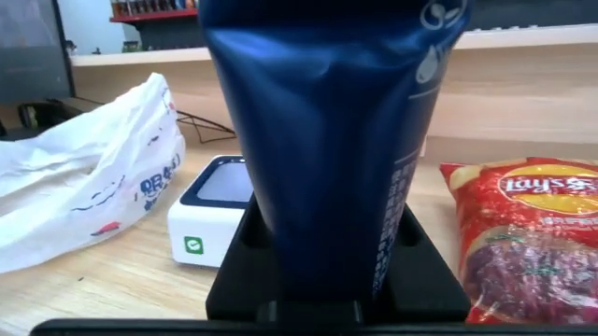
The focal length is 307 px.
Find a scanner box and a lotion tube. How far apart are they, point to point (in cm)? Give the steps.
Scanner box: at (210, 219), depth ≈ 25.5 cm
Lotion tube: at (336, 140), depth ≈ 4.5 cm
Difference across the image ≈ 9.2 cm
Depth difference = 25.5 - 4.5 = 21.0 cm
Total distance = √(difference across the image² + depth difference²) = √(9.2² + 21.0²) = 22.9 cm
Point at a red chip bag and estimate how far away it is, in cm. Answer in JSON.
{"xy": [528, 238], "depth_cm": 19.7}
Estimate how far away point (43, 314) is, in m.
0.242
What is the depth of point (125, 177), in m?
0.330
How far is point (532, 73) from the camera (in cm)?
44.3
